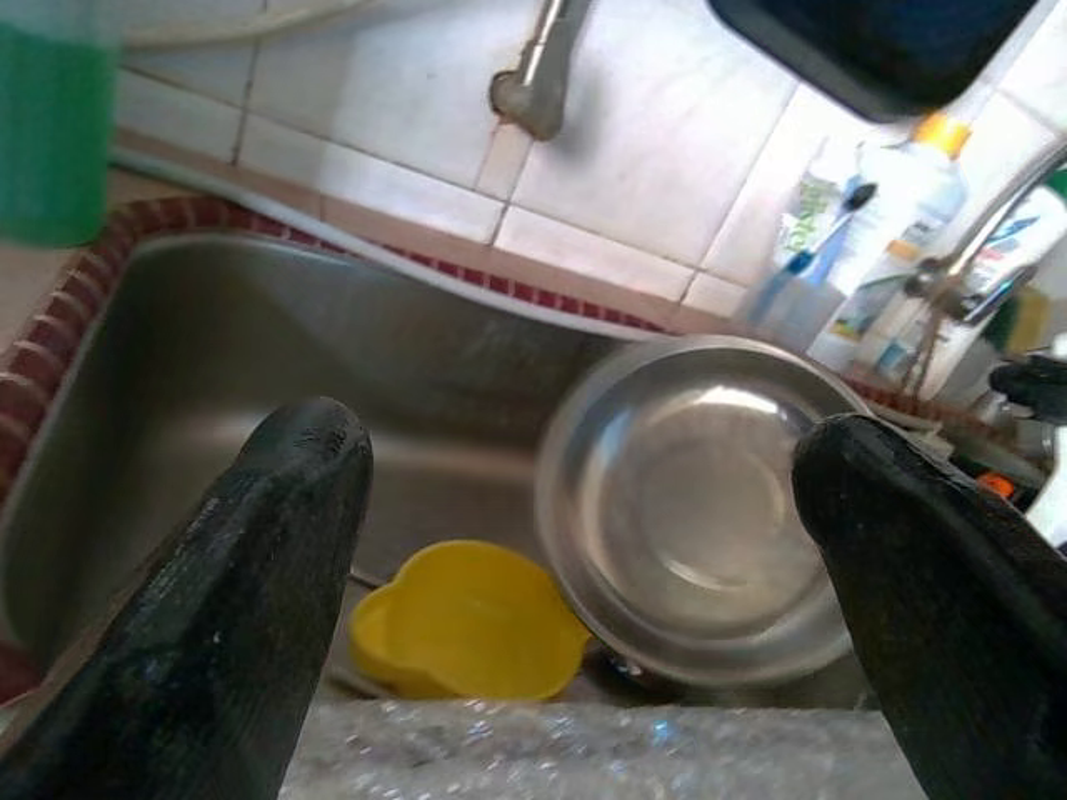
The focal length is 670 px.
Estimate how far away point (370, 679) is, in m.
0.32
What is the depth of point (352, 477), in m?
0.09
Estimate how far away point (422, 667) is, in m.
0.32
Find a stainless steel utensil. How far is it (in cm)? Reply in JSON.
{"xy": [724, 409], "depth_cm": 32.8}
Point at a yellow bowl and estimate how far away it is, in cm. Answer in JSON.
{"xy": [472, 620], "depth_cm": 35.5}
